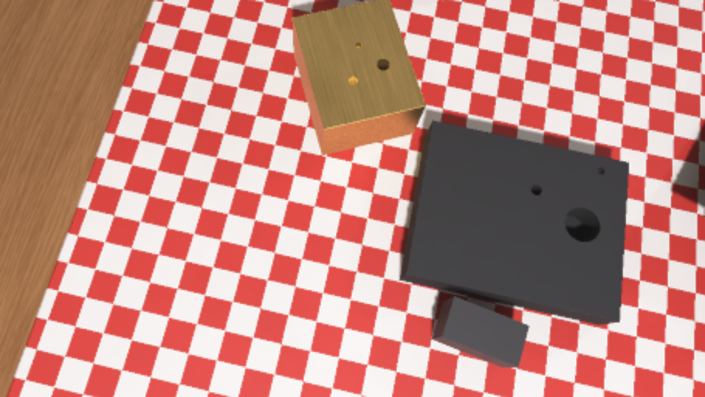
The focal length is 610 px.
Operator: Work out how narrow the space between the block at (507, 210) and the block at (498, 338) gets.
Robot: 9 mm
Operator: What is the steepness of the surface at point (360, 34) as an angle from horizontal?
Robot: 1 deg
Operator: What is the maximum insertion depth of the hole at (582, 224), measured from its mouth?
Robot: 25 mm
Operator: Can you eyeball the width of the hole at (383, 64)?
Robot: 10 mm
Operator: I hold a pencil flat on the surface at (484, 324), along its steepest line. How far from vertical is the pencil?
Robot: 90 deg
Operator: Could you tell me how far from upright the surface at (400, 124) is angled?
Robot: 0 deg
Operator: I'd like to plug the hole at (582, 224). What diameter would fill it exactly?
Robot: 27 mm
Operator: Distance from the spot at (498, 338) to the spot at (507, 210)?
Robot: 96 mm
